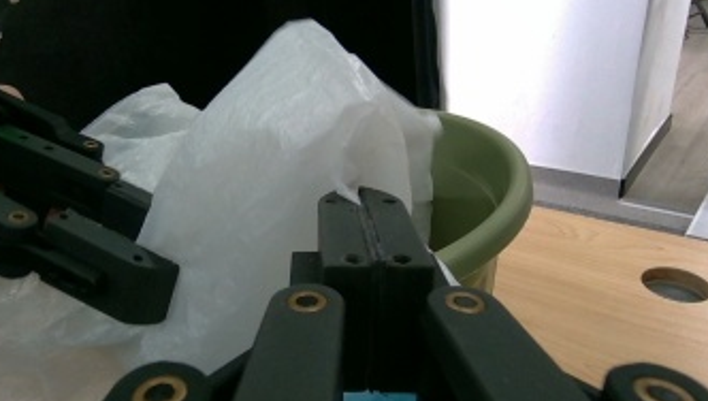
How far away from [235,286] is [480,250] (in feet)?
0.292

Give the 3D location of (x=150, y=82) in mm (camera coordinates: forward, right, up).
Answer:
(1274, -579, 337)

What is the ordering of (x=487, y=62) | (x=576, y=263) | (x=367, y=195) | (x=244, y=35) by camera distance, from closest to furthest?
(x=367, y=195) → (x=576, y=263) → (x=244, y=35) → (x=487, y=62)

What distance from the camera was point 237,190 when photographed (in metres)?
0.118

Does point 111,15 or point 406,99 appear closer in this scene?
point 111,15

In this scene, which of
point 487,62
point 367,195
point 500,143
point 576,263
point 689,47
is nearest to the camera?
point 367,195

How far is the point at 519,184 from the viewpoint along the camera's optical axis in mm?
198

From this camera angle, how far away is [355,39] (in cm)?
155.3

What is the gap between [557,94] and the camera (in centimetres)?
171.8

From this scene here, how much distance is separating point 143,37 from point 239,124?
1.314 meters

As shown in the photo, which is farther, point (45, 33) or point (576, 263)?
point (45, 33)

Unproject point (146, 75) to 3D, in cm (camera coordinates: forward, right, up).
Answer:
(125.9, -58.5, 35.1)

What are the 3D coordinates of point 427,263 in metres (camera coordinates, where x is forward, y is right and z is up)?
(0.079, 0.012, -0.011)

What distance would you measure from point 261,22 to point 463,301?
161.6cm

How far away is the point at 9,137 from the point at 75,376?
0.087 m

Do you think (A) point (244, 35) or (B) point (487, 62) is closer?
(A) point (244, 35)

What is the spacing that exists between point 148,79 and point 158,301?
1307 millimetres

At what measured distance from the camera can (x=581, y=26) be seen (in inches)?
62.31

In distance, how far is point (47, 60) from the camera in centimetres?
105.3

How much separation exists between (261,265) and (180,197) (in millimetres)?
32

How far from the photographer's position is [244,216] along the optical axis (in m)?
0.118

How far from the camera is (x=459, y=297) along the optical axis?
7.3cm

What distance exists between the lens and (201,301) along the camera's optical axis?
128 mm
